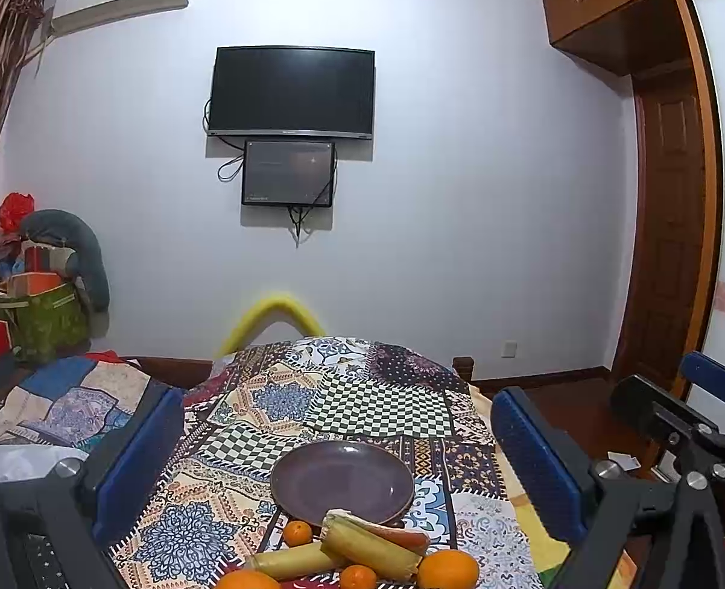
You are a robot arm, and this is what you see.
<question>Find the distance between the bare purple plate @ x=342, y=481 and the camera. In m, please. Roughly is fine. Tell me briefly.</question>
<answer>Close to 0.5 metres.</answer>
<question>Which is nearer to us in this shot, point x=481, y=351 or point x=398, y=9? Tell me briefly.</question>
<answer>Point x=398, y=9, it seems.</answer>
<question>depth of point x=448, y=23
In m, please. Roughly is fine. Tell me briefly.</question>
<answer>That's 1.5 metres.</answer>
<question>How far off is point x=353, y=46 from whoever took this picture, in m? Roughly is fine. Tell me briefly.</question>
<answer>Its depth is about 1.5 metres.</answer>
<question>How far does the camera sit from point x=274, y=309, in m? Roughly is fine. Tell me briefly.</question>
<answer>Close to 1.7 metres.</answer>
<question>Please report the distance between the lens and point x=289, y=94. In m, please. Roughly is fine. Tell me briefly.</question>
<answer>1.4 metres, roughly.</answer>
